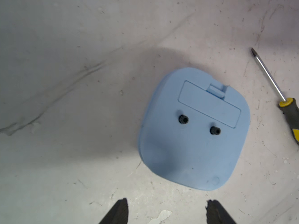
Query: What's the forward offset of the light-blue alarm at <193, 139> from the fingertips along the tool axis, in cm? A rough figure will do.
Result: About 4 cm.
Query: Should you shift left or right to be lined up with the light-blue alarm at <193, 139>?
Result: Pretty sure it's right.
